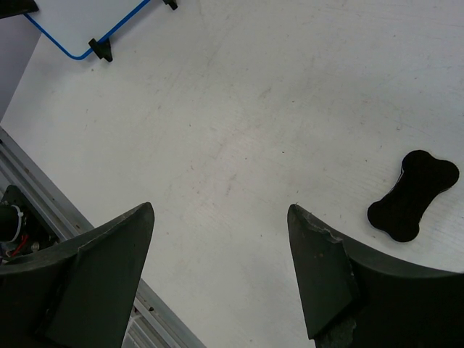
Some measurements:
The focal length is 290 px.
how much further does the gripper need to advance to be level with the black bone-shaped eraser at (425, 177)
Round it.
~0.06m
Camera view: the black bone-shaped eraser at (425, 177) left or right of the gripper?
right
